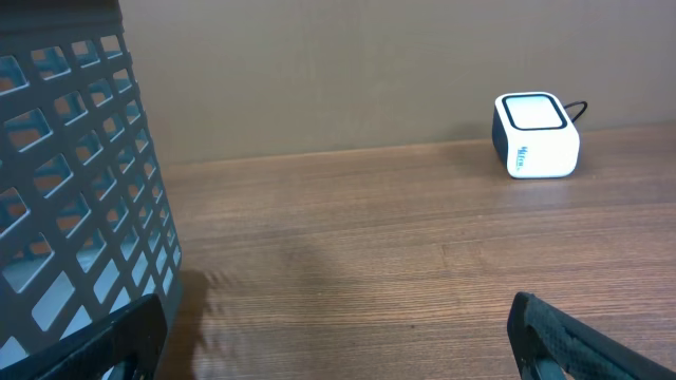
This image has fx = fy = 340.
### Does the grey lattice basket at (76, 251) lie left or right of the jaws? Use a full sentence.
From the hand's current position, the grey lattice basket at (76, 251) is to the left.

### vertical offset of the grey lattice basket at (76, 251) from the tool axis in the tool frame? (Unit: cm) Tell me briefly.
Move 3.2 cm down.

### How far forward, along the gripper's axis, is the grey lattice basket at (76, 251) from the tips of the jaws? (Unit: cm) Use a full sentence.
The axial distance from the jaws to the grey lattice basket at (76, 251) is 7.0 cm.

